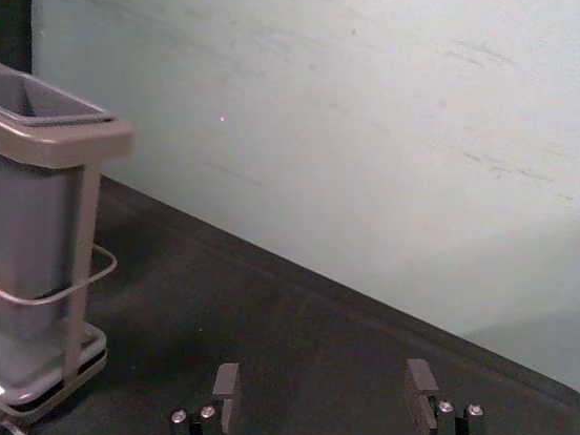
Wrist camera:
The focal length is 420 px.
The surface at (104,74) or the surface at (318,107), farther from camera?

Farther: the surface at (104,74)

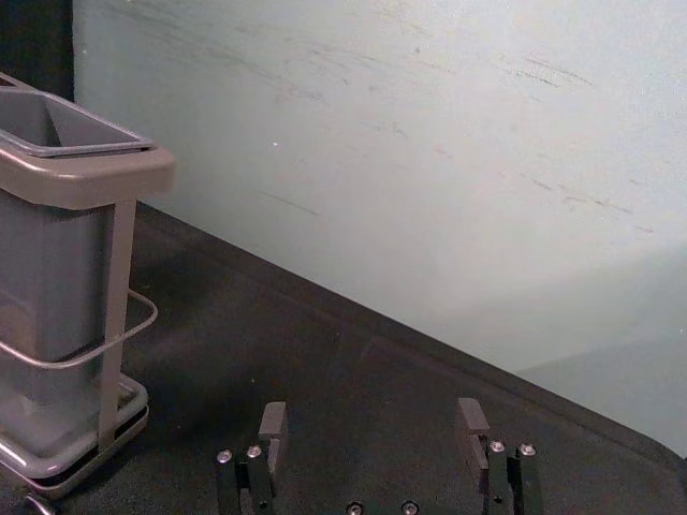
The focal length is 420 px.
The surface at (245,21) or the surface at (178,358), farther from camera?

Farther: the surface at (245,21)

